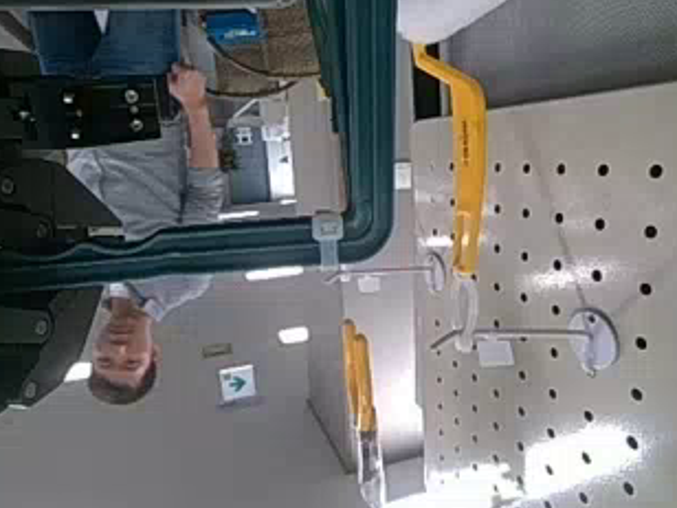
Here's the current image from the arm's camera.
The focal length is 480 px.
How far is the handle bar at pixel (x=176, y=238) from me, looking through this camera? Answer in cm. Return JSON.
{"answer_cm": 11}
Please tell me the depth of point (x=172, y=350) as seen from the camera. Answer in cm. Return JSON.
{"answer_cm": 351}
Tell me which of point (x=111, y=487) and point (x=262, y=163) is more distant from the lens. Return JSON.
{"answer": "point (x=262, y=163)"}
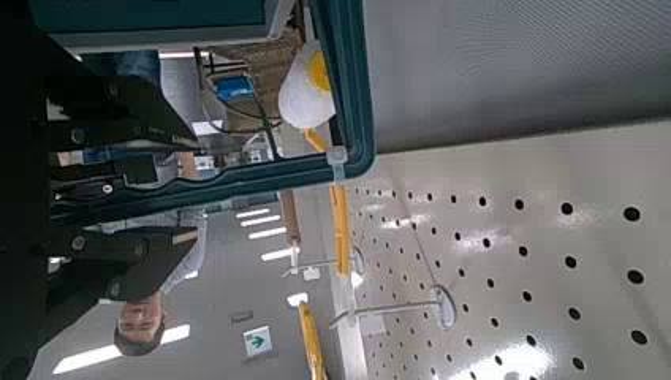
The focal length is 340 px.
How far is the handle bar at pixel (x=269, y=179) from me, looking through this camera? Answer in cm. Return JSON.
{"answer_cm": 14}
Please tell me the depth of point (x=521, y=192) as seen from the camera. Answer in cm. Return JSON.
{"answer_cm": 20}
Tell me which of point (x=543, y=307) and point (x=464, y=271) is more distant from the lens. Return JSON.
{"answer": "point (x=464, y=271)"}
